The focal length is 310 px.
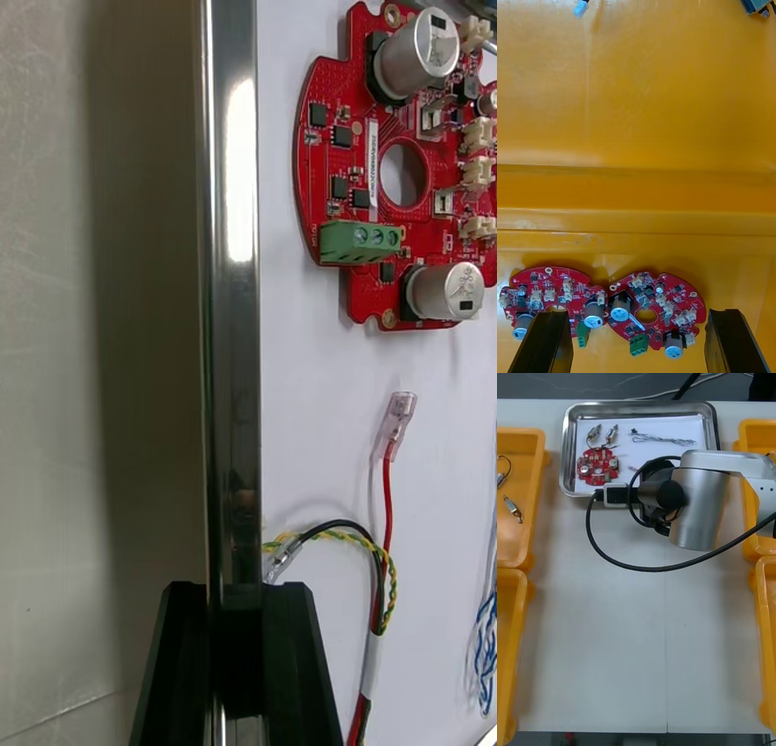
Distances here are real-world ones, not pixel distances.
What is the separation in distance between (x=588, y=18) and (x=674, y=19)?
0.191 ft

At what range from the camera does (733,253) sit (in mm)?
192

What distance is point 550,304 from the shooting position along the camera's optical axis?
0.874ft

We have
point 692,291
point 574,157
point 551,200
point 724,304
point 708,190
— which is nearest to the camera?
point 551,200

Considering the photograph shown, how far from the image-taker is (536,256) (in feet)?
0.853

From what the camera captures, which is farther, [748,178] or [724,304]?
[724,304]

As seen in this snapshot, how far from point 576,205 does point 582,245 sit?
0.99 inches

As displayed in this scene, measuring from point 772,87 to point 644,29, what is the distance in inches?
3.99

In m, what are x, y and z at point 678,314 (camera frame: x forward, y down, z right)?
(0.272, 0.112, 0.037)

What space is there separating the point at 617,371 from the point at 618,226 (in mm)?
209

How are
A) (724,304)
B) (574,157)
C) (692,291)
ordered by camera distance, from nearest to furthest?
(574,157) → (692,291) → (724,304)

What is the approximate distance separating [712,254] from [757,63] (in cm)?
13.7

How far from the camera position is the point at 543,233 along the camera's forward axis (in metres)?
0.184

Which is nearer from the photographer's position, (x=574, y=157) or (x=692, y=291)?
(x=574, y=157)

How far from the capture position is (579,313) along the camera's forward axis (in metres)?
0.275

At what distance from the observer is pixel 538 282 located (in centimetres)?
25.6

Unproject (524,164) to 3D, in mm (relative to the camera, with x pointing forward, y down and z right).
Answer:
(235, -17, -85)

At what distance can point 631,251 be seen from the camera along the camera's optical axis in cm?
19.1

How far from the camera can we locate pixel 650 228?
185 millimetres

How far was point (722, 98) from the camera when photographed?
22.1cm

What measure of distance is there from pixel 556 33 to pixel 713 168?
0.492ft

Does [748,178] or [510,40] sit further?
[748,178]

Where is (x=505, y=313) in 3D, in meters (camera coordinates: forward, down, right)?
(0.277, 0.113, -0.117)
